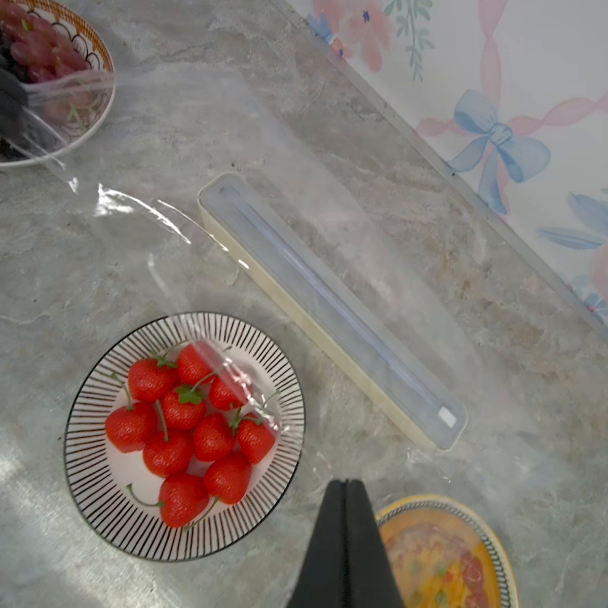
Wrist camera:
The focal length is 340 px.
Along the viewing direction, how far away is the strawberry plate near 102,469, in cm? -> Approx. 30.0 cm
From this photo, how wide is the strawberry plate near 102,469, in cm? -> Approx. 20.0 cm
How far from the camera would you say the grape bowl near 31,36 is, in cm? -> Approx. 34.4 cm
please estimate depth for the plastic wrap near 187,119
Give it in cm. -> Approx. 42.5 cm
